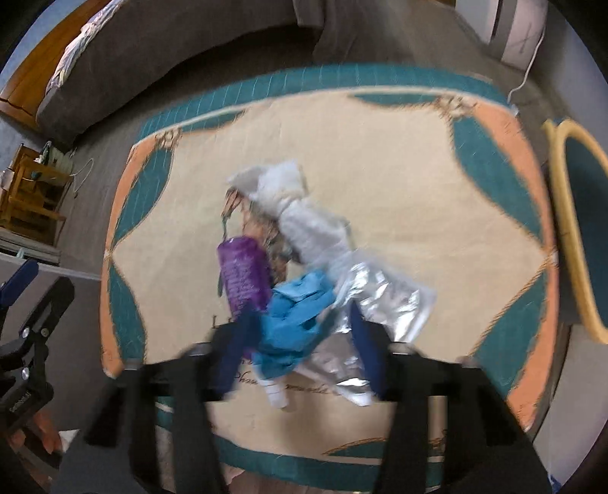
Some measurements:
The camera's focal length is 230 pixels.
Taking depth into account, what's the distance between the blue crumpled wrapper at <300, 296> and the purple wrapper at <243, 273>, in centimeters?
Around 5.1 cm.

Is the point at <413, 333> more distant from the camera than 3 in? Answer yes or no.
yes

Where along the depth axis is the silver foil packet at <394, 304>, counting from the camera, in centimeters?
14.9 cm, roughly.

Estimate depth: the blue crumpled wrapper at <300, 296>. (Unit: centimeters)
Looks like 12.4 cm.

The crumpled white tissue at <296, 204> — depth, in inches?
That's 5.8 in.

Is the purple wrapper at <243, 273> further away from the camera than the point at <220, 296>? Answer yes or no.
no

